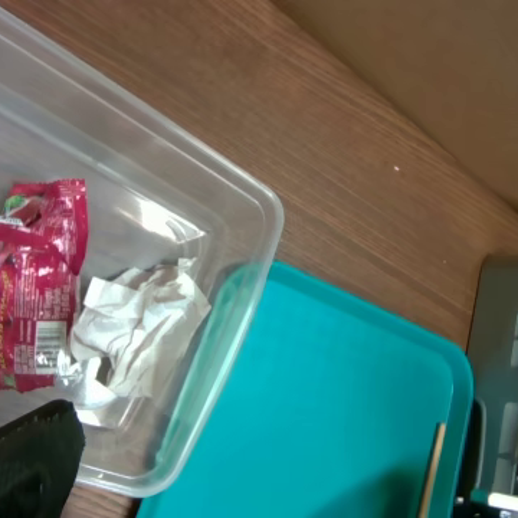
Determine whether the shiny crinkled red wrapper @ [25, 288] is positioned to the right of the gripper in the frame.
no

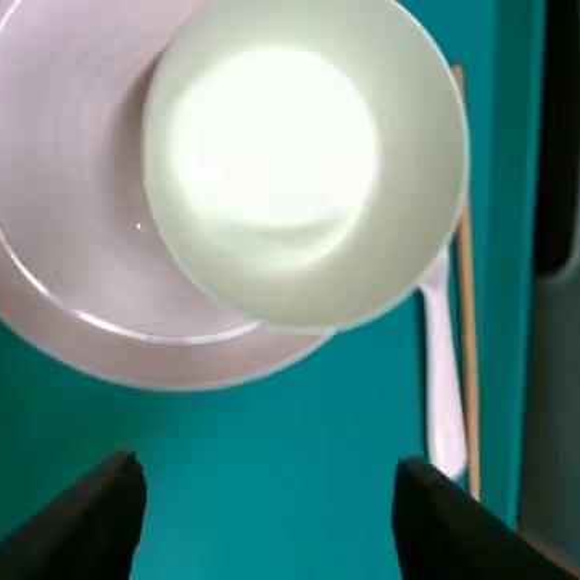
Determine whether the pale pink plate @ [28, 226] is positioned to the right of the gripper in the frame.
no

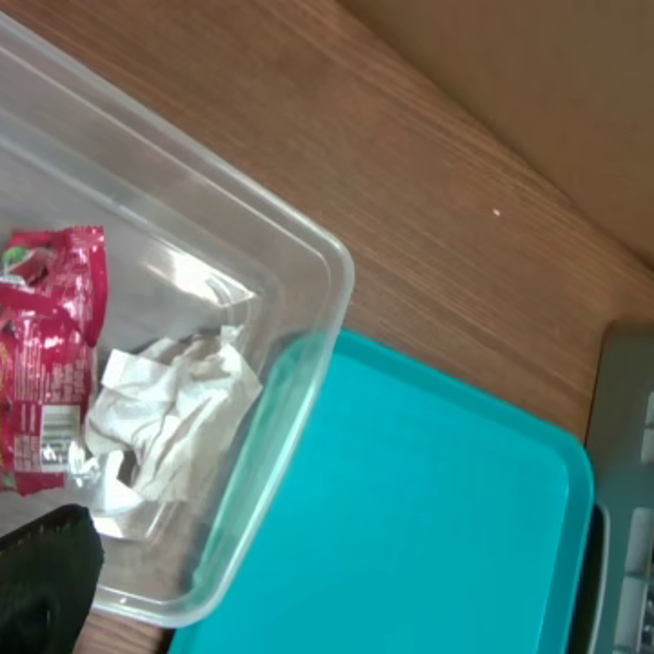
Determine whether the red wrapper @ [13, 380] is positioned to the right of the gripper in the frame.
no

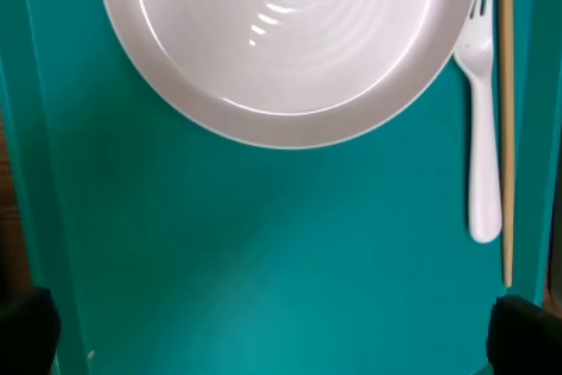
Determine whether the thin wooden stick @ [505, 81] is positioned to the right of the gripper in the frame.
yes

